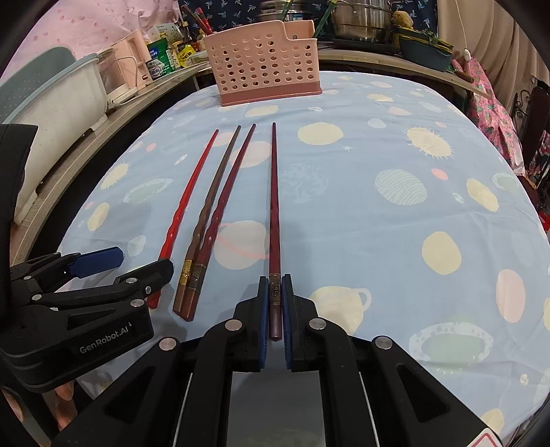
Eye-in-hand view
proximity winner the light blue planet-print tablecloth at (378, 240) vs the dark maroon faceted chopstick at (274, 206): The light blue planet-print tablecloth
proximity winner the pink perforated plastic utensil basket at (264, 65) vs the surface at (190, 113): The pink perforated plastic utensil basket at (264, 65)
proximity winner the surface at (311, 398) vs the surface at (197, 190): The surface at (311, 398)
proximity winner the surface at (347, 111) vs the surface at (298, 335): The surface at (298, 335)
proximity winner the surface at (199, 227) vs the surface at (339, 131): The surface at (199, 227)
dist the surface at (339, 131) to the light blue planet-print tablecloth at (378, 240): 14.7 centimeters
